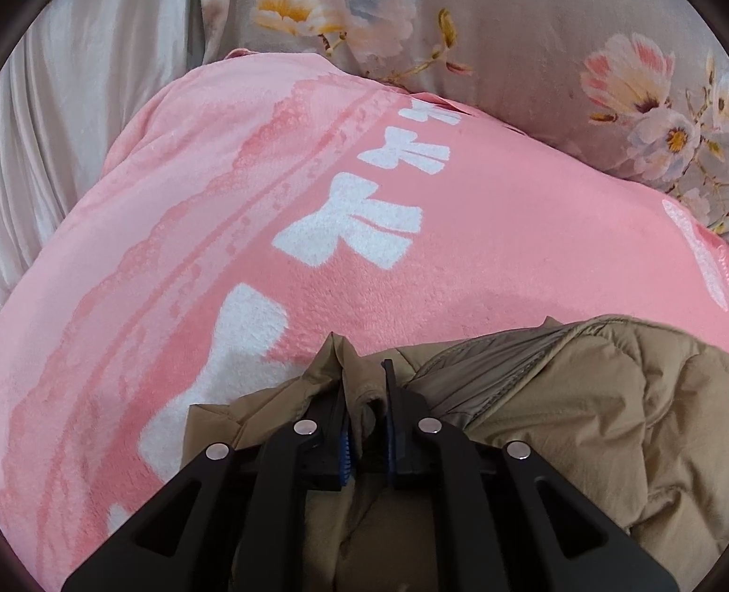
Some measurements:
[INFO] nearest to cam (pixel column 230, row 369|pixel column 291, row 443): pixel column 291, row 443
[INFO] pixel column 151, row 319 or pixel column 142, row 265 in front: pixel column 151, row 319
[INFO] measured distance pixel column 157, row 202 to pixel column 151, row 319: 152 mm
[INFO] Distance (pixel column 230, row 369, pixel column 574, row 270): 262 mm
[INFO] point-to-point distance pixel column 311, row 236–pixel column 142, row 265: 134 mm
[INFO] pixel column 574, row 270 range from camera: 200 mm
[INFO] camera-to-pixel column 311, row 236 distance: 192 mm
